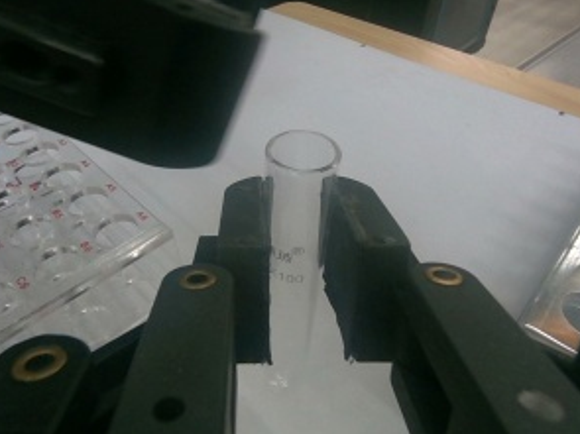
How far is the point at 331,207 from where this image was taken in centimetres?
9.0

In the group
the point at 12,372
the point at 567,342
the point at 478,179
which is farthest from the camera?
the point at 478,179

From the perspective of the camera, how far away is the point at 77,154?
19.4 cm

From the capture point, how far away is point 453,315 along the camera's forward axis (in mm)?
64

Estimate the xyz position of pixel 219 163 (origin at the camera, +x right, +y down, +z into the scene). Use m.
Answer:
(-0.051, -0.038, 0.307)

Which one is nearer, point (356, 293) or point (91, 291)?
point (356, 293)

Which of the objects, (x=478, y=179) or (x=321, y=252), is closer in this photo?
(x=321, y=252)

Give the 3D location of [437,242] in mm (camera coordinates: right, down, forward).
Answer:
(86, 15, 257)

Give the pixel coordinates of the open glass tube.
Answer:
(299,226)

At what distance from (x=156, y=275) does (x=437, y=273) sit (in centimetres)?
19.1

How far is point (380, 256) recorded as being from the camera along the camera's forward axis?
3.04 inches

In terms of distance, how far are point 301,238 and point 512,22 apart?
286.0cm

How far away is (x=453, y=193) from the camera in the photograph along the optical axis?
29.0 centimetres

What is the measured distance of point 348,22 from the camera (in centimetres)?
55.6

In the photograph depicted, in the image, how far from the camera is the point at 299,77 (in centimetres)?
40.2

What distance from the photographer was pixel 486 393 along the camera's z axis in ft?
0.161

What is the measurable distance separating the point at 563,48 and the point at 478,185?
7.910ft

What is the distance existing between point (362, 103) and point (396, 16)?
47.24 inches
